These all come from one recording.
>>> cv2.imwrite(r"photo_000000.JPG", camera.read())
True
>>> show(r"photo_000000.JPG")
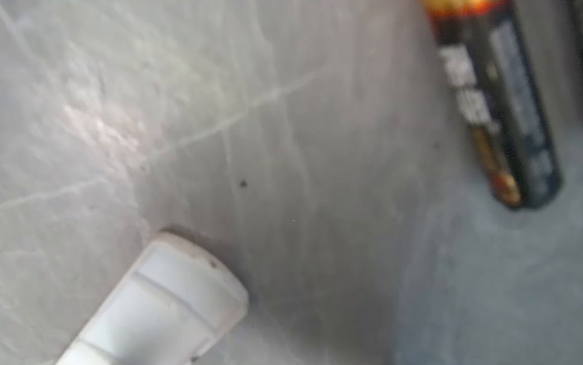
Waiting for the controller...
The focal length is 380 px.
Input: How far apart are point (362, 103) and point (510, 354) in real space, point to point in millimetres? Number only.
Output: 68
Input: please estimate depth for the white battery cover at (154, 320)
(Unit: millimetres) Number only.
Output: 82
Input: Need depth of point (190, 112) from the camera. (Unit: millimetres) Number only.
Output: 66
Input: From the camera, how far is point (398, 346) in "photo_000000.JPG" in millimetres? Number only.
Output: 91
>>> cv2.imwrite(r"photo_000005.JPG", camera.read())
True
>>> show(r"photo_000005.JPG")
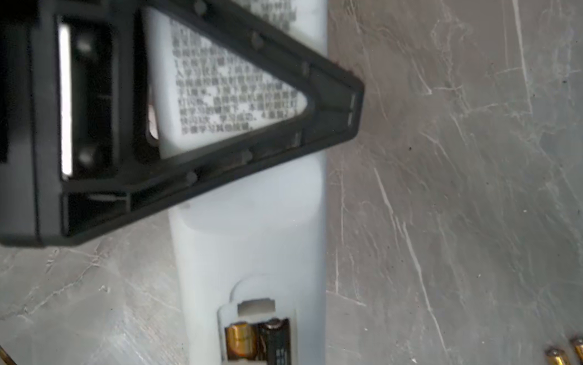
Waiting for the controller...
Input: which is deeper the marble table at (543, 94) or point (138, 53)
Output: marble table at (543, 94)
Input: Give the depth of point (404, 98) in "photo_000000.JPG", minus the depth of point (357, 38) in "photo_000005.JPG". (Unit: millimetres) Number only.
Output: -225
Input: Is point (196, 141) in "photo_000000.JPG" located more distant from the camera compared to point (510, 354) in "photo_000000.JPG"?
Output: No.
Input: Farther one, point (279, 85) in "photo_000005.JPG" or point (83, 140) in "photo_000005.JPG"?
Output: point (279, 85) in "photo_000005.JPG"
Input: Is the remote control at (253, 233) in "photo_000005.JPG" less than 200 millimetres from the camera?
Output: Yes.
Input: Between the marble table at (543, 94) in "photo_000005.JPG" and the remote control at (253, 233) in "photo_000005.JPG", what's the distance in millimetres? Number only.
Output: 267
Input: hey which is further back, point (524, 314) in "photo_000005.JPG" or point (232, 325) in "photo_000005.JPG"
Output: point (524, 314) in "photo_000005.JPG"
